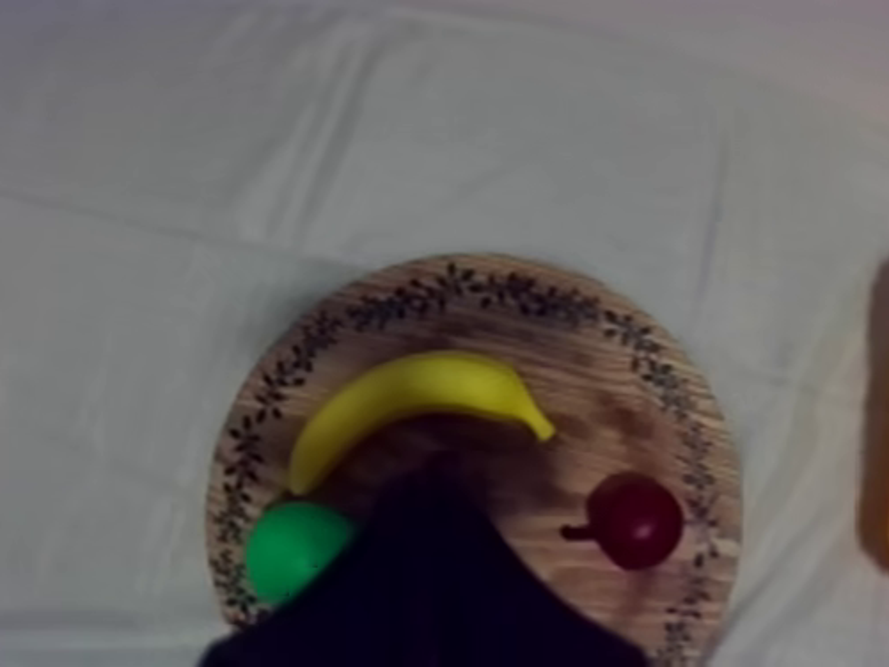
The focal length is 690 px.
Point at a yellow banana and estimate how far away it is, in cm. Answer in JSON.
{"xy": [449, 380], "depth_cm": 36.1}
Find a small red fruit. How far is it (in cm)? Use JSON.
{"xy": [632, 506], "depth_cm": 33.1}
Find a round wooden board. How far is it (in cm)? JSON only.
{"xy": [511, 309], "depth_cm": 39.1}
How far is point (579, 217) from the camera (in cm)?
40.8
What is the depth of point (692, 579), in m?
0.350
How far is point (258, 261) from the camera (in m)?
0.417
